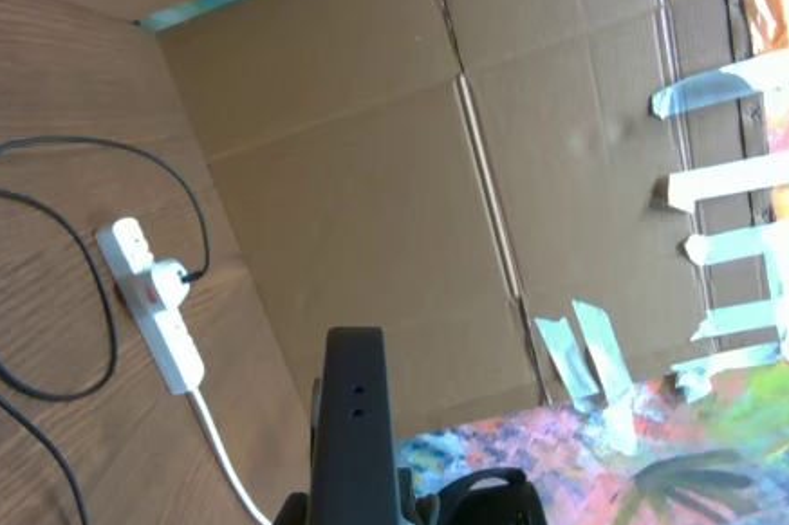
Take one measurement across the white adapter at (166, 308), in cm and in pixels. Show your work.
Physical size ≈ 20.4 cm
Edge pixels: (122, 218), (201, 379)
Size in the image = √((201 - 122)² + (379 - 218)²) = 179 px
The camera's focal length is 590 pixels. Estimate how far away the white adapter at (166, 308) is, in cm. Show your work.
Depth = focal length × physical size / size in the image = 590 × 20.4 / 179 = 67.2 cm
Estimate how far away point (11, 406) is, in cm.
43.5
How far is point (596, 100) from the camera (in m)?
0.90
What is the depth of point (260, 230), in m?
1.01
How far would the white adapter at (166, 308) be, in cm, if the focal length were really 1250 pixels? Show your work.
Depth = focal length × physical size / size in the image = 1250 × 20.4 / 179 = 142.5 cm
